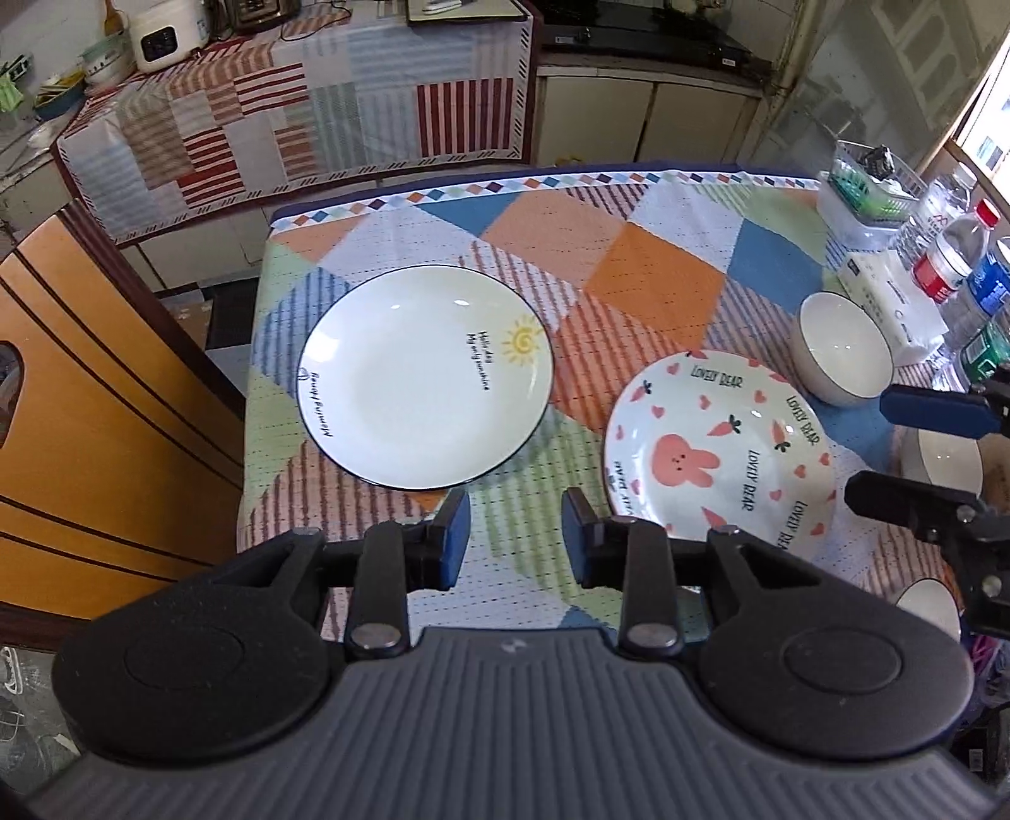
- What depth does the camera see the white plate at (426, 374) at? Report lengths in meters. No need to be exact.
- The camera is 0.38 m from the white plate at (426, 374).
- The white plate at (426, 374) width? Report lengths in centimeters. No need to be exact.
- It's about 20 cm across.
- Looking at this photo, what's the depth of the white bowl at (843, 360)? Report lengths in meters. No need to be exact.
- About 0.39 m from the camera.
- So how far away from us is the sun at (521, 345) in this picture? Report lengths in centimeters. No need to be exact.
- It's roughly 39 cm from the lens.
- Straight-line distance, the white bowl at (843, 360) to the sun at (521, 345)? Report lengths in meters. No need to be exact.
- Close to 0.33 m.
